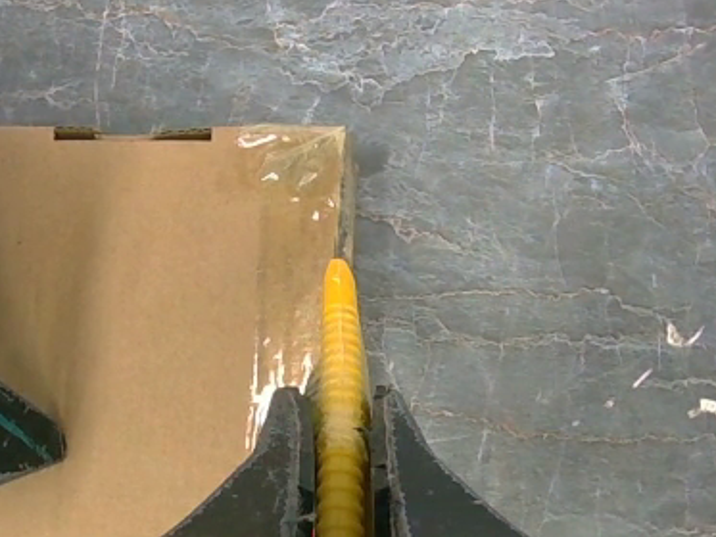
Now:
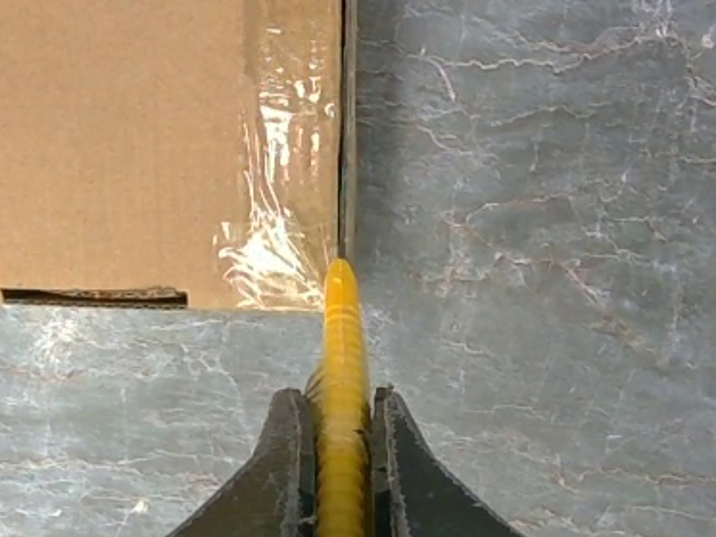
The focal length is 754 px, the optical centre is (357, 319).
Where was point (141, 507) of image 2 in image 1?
out of view
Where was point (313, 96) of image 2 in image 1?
out of view
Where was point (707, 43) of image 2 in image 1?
out of view
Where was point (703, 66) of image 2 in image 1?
out of view
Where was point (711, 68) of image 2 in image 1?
out of view
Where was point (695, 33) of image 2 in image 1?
out of view
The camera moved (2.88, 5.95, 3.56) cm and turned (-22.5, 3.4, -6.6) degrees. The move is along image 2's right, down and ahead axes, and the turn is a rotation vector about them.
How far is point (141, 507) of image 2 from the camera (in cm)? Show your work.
In image 1: out of view, so can't triangulate
Depth by eye ≈ 25.3 cm
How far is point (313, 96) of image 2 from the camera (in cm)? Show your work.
In image 1: out of view, so can't triangulate
Depth by eye ≈ 19.7 cm
